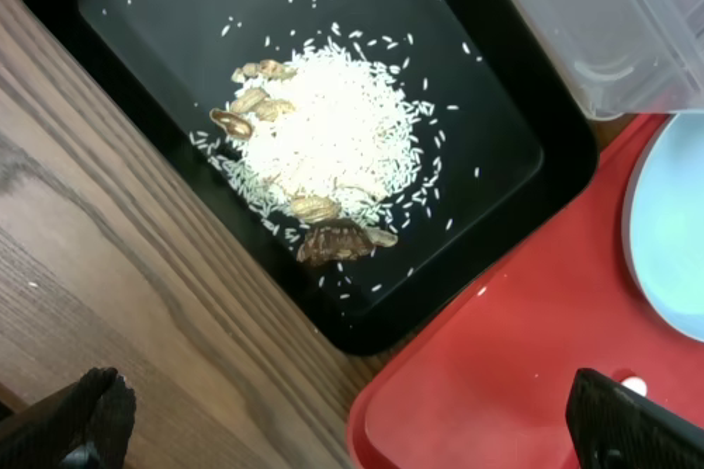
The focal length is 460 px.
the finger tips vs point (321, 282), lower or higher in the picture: Lower
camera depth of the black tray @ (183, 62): 0.251 metres
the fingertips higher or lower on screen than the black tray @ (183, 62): Lower
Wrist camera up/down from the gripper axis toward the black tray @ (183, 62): Up
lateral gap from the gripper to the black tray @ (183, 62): Left: 0.092 metres
